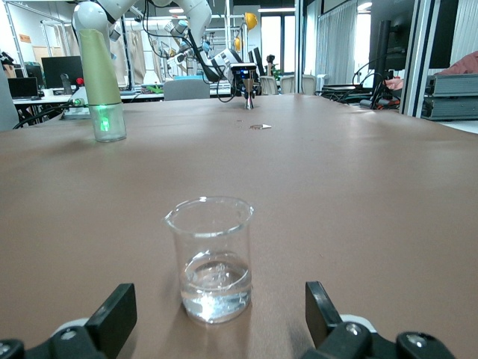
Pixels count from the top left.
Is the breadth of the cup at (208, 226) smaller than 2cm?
No
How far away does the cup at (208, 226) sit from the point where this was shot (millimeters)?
187mm
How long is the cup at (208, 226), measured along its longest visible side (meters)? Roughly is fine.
0.08m
